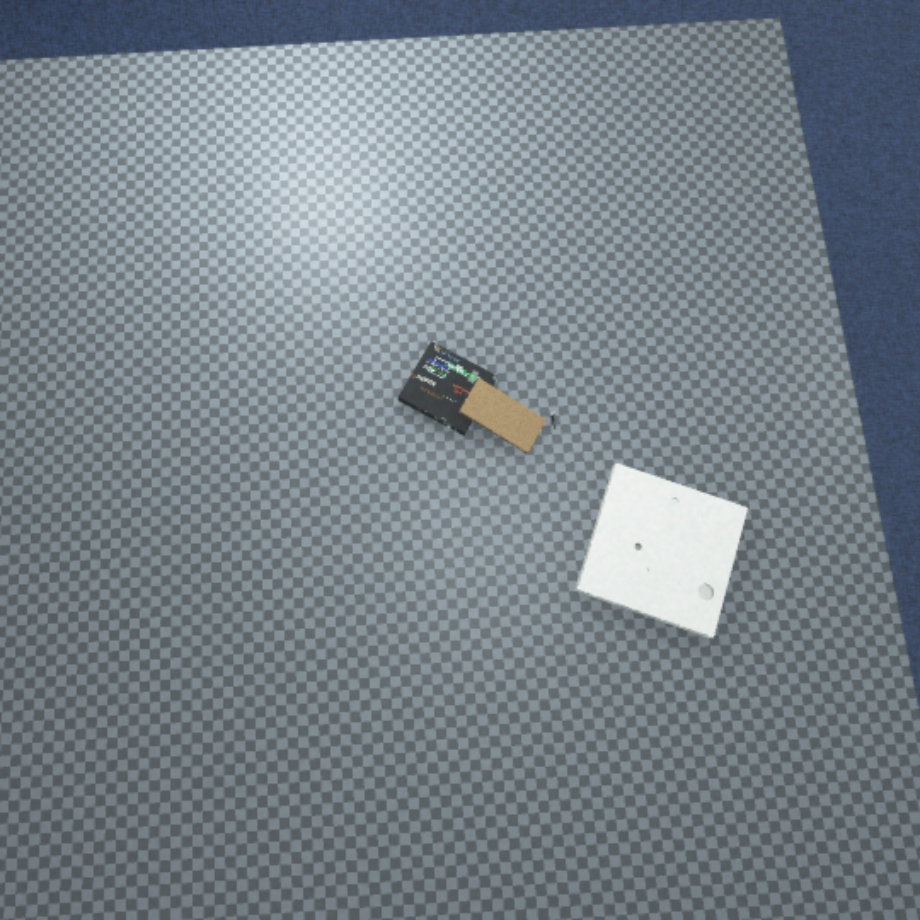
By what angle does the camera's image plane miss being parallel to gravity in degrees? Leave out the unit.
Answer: 75
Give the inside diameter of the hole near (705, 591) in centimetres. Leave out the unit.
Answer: 2
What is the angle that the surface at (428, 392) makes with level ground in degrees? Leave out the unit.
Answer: 0
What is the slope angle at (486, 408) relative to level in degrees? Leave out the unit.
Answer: 12
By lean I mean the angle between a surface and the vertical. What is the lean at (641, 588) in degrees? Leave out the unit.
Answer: 90
